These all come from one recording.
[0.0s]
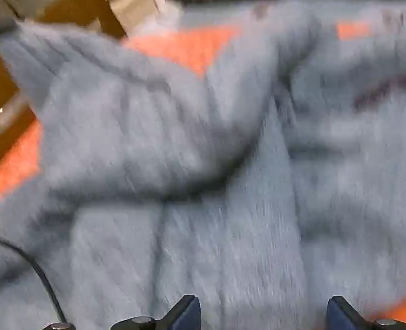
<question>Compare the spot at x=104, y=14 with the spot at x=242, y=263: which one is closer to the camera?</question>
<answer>That would be the spot at x=242, y=263.</answer>
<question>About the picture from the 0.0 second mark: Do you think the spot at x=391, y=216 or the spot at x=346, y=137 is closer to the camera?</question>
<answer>The spot at x=391, y=216, it seems.</answer>
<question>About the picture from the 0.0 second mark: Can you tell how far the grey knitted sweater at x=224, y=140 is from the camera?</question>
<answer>It's 196 millimetres away.</answer>
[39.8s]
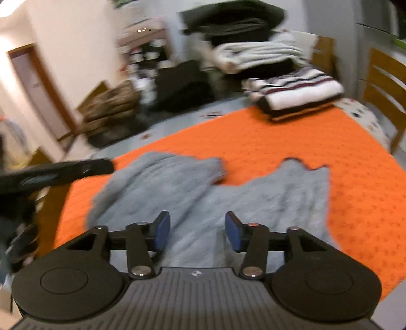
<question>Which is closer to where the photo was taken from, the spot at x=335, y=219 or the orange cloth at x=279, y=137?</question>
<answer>The spot at x=335, y=219.</answer>
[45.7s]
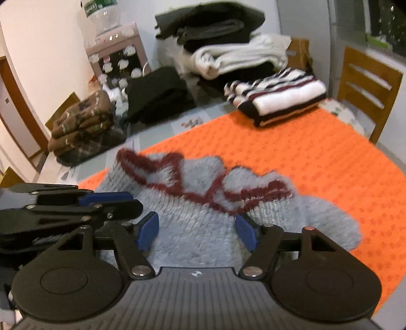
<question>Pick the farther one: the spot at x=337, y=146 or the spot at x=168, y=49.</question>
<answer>The spot at x=168, y=49 is farther.</answer>
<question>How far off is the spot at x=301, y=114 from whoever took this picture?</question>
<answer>414 millimetres.</answer>
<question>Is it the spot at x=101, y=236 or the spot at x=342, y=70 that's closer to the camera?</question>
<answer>The spot at x=101, y=236 is closer to the camera.</answer>
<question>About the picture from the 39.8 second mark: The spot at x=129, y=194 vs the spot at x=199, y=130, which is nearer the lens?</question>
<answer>The spot at x=129, y=194, it seems.</answer>
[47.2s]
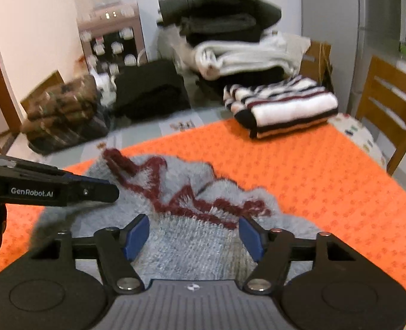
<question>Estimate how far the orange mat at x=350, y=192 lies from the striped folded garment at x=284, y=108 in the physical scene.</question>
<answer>Approximately 204 millimetres.</answer>
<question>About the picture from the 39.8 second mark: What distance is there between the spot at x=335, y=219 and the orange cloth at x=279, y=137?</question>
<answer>About 216 millimetres.</answer>
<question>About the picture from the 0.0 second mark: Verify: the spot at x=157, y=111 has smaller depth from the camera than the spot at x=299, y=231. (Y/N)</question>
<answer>N</answer>
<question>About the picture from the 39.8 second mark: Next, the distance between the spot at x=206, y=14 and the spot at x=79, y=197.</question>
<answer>Best guess: 620 millimetres.</answer>
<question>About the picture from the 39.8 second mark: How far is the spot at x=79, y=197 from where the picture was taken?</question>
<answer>The camera is 415 millimetres from the spot at x=79, y=197.</answer>
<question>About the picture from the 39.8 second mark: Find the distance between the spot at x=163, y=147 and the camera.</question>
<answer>Depth: 463 millimetres.</answer>
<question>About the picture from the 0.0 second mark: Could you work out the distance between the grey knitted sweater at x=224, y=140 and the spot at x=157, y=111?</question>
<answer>My estimate is 51 millimetres.</answer>
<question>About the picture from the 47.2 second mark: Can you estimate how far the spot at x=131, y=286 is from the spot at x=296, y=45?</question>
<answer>roughly 1293 millimetres</answer>
